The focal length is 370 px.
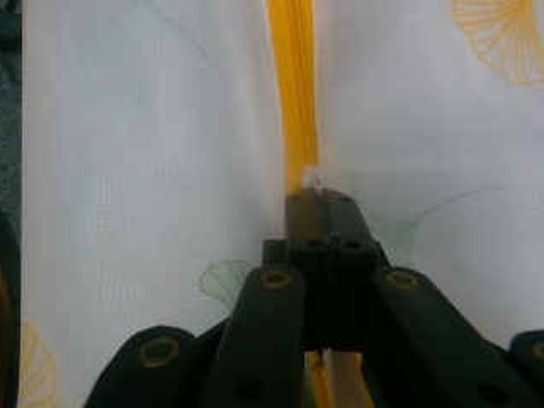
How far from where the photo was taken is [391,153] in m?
0.106

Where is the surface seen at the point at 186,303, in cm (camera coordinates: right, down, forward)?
(-2.3, 2.6, 9.9)

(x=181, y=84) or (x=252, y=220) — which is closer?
(x=252, y=220)

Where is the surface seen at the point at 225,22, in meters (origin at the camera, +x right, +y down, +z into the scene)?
(-0.016, -0.061, 0.124)

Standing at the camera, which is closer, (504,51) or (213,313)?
(213,313)

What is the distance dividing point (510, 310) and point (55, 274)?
0.467 ft

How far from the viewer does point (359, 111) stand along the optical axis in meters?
0.108

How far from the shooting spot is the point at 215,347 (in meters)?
0.064

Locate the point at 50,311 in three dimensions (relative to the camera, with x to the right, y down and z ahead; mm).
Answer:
(-70, 34, 118)

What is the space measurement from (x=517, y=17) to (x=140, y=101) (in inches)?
5.41

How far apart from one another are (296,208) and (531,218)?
8.7cm

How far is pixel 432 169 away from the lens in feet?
0.396

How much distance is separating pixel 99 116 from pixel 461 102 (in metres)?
0.119

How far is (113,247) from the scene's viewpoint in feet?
0.383

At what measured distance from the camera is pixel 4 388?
0.612 ft

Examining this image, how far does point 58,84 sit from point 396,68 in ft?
0.348

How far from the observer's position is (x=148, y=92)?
0.121m

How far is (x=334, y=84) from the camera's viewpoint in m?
0.109

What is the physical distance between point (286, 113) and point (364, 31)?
34mm

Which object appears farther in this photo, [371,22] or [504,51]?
[504,51]

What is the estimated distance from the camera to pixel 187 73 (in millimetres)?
122
